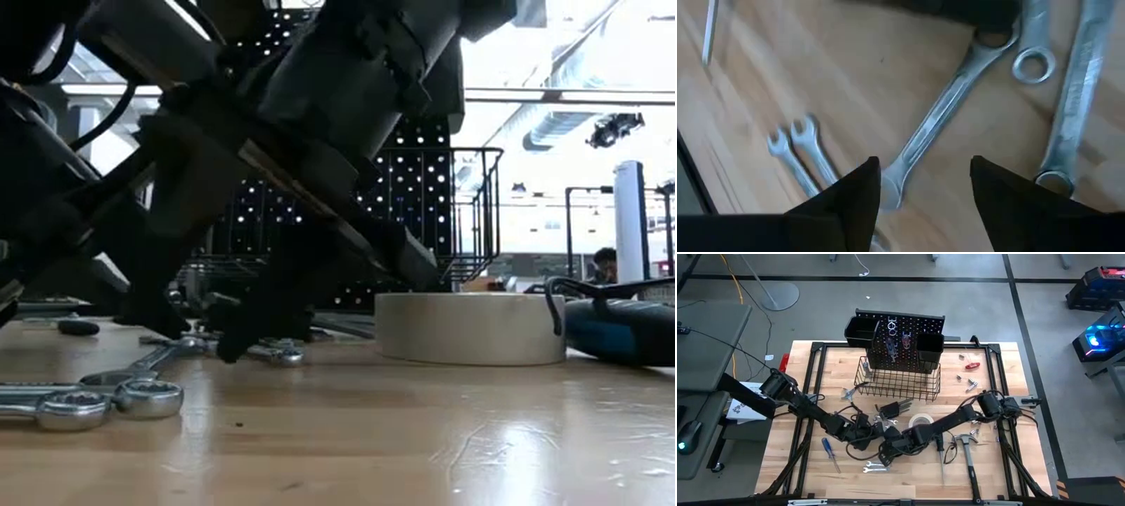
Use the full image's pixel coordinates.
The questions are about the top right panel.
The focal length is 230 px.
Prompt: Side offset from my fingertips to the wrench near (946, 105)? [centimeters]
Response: Right 1.1 cm.

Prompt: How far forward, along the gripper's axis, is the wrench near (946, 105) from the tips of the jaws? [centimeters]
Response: 2.3 cm.

